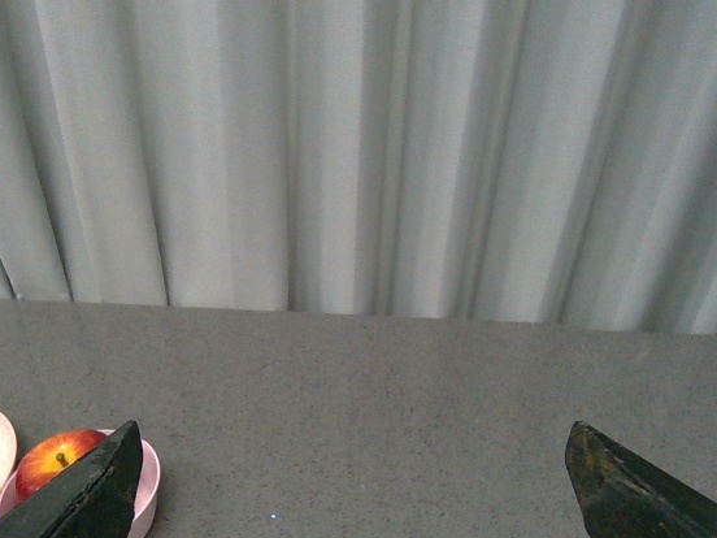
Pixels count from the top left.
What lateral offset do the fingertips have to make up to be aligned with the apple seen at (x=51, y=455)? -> left: 19.6 cm
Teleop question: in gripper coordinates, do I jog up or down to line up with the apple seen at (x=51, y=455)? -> down
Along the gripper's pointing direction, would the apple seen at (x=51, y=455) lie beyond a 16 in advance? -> no
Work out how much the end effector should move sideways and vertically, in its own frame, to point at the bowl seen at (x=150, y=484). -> left: 13.2 cm, then down: 25.5 cm
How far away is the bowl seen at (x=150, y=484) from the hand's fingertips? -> about 36.1 cm
